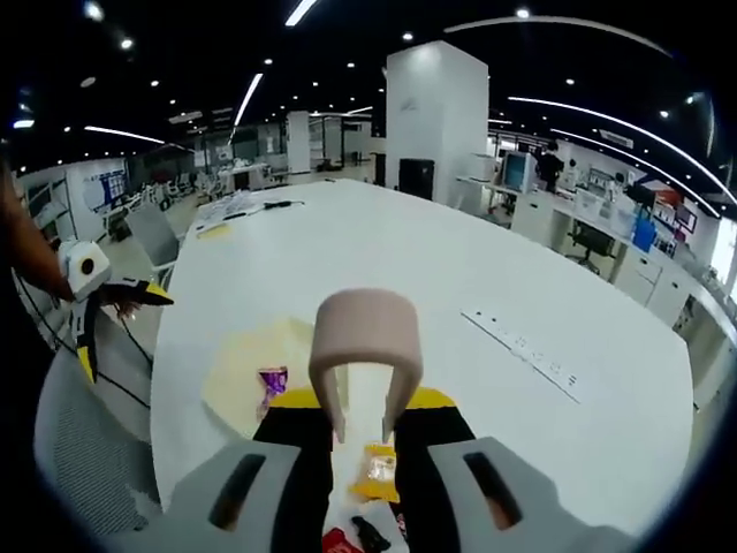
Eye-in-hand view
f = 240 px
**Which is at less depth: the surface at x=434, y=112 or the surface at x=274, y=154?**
the surface at x=434, y=112

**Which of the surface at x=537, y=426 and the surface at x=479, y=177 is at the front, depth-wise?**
the surface at x=537, y=426

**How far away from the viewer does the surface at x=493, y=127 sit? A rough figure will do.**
5.1 m

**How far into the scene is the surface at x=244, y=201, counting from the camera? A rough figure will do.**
1.2 m

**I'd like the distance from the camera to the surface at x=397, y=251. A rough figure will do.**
0.7 m

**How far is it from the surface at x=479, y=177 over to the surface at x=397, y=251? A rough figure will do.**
2.2 m

